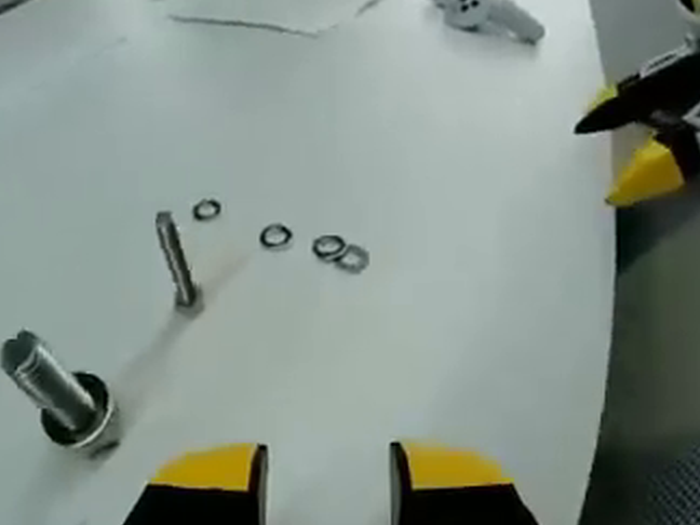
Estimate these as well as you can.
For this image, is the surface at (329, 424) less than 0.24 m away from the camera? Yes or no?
yes
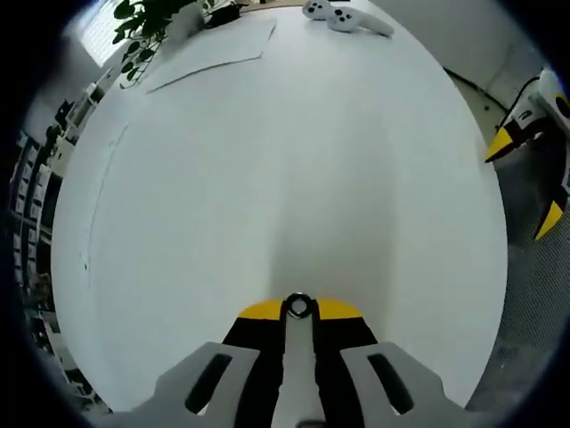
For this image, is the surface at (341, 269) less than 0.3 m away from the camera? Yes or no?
yes
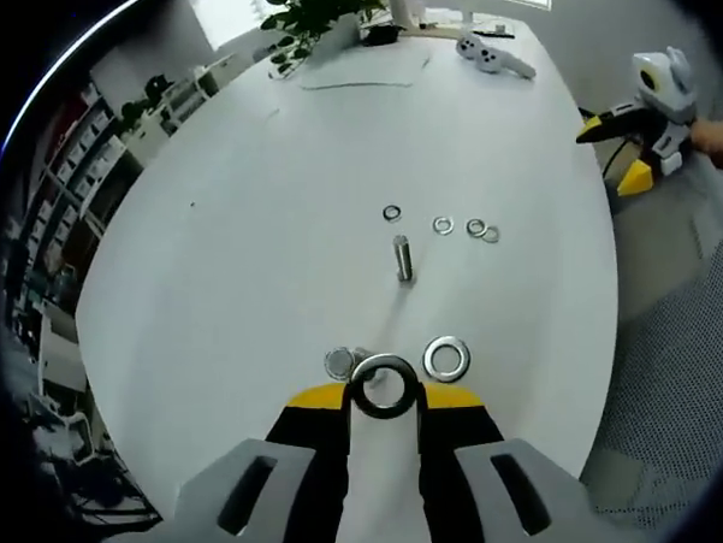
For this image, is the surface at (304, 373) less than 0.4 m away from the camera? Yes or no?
yes
